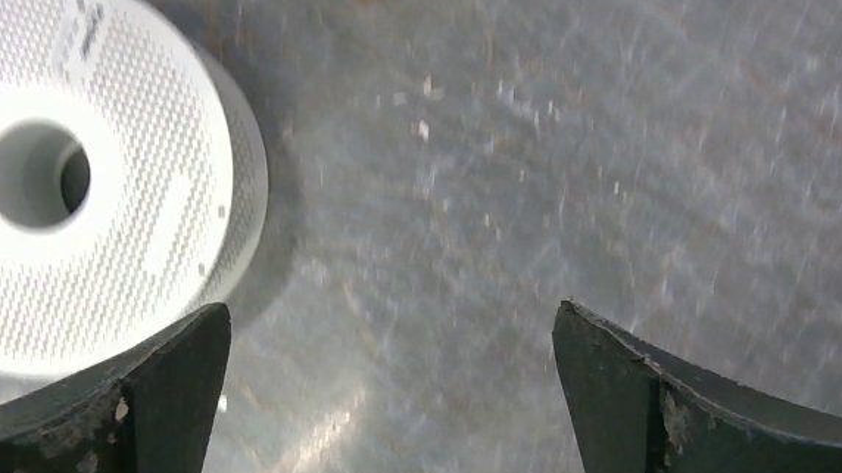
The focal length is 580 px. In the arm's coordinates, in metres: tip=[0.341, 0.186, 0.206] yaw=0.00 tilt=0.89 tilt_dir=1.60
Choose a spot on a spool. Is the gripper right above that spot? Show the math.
Spool: pixel (22, 40)
Where the gripper would land: (403, 281)
Gap right in the picture ≈ -0.185 m
Gap up in the picture ≈ 0.122 m
Picture right, in the arm's axes = (cos(yaw), sin(yaw)) = (cos(0.00), sin(0.00)) = (1.000, 0.000)
Picture up, in the arm's axes = (-sin(yaw), cos(yaw)) = (0.000, 1.000)
Move = gap right · picture right + gap up · picture up = -0.185 · (1.000, 0.000) + 0.122 · (0.000, 1.000) = (-0.185, 0.122) m
Target = tip + move = (0.341, 0.186) + (-0.185, 0.122) = (0.156, 0.308) m
Length of the move = √((-0.185)² + 0.122²) = 0.222 m
Lined up (within 0.02 m)? 0.222 ≥ 0.02, so no
